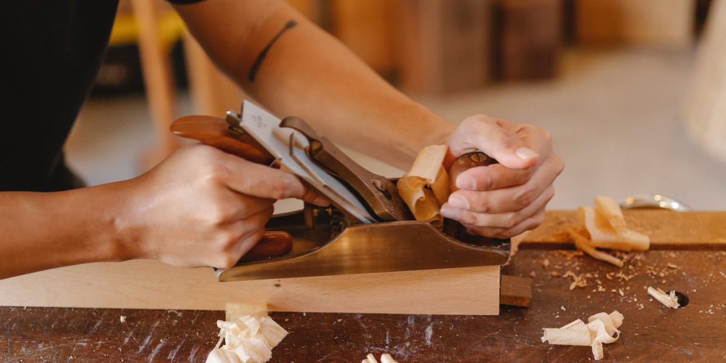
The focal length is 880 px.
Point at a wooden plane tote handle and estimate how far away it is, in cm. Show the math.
Location: (242, 150)
Opposite edges: (204, 117), (284, 253)
Size in the image = √((284 − 204)² + (253 − 117)²) = 158 px
Physical size ≈ 12.0 cm
Distance = focal length × physical size / size in the image = 880 × 12.0 / 158 = 66.8 cm
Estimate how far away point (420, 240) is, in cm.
69.2
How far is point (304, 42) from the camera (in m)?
0.892
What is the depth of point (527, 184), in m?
0.710
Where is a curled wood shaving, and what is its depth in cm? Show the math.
Location: (605, 231)
Opposite edges: (577, 216), (647, 249)
Size in the image = √((647 − 577)² + (249 − 216)²) = 77 px
Physical size ≈ 7.0 cm
Distance = focal length × physical size / size in the image = 880 × 7.0 / 77 = 80.0 cm
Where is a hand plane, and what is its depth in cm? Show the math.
Location: (348, 214)
Opposite edges: (171, 127), (502, 264)
Size in the image = √((502 − 171)² + (264 − 127)²) = 358 px
Physical size ≈ 28.2 cm
Distance = focal length × physical size / size in the image = 880 × 28.2 / 358 = 69.3 cm
